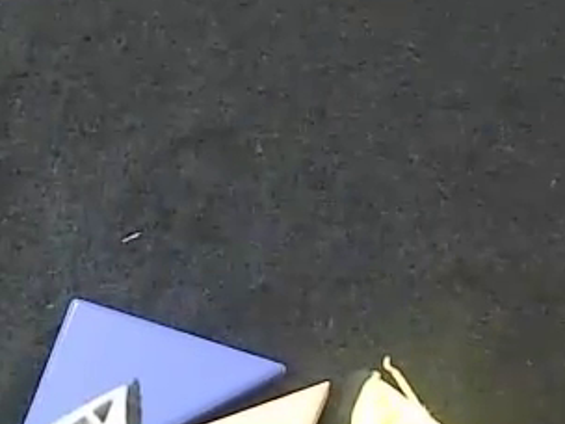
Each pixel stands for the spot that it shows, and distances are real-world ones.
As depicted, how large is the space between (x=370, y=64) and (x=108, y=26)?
0.229 ft

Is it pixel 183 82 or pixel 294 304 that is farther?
pixel 183 82

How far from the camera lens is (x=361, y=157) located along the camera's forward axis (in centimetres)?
21.2

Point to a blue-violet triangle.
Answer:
[147, 371]

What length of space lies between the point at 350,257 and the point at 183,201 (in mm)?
41

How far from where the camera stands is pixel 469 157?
218mm

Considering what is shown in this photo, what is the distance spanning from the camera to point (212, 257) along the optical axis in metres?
0.191

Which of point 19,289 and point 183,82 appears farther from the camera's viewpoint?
point 183,82

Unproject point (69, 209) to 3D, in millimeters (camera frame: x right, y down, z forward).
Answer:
(-49, -1, 191)

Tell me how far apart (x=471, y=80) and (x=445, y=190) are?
0.120ft

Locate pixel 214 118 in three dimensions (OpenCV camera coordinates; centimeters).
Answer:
(-1.7, -2.3, 21.2)

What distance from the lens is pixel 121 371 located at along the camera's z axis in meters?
0.166

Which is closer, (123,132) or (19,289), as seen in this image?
(19,289)

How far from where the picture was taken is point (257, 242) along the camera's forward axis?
0.195 m

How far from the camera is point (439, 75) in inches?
9.09

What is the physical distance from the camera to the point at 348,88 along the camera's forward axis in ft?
0.733

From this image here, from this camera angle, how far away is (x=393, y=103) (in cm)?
22.3

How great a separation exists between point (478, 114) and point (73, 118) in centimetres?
10.3
